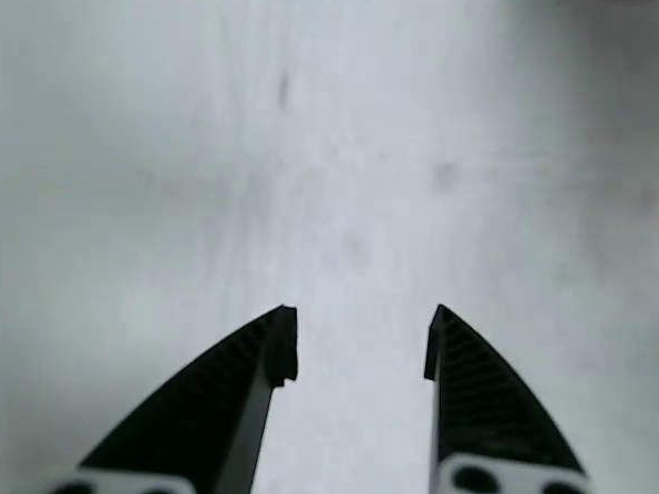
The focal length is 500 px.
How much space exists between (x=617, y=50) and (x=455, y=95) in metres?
0.062

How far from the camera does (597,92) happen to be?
0.193m

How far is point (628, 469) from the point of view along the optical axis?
20.3 cm

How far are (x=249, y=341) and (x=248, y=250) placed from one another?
0.301 ft

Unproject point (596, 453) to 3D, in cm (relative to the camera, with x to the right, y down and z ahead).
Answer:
(10.8, 8.3, 20.3)

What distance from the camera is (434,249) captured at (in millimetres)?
201

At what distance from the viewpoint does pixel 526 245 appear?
0.652 ft

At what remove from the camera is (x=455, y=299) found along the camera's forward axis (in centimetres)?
20.2

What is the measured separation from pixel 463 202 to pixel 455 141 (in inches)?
0.94

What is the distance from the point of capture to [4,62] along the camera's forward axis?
206 millimetres

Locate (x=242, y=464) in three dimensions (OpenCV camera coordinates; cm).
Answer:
(-1.6, 4.1, 9.3)

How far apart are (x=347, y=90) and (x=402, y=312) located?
0.092 metres

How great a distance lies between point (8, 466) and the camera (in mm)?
220

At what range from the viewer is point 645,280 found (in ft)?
0.646

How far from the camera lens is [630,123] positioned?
0.633ft

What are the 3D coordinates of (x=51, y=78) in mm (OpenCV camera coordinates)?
(-114, -69, 205)

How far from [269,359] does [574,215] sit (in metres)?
0.140

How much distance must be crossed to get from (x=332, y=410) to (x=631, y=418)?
119mm
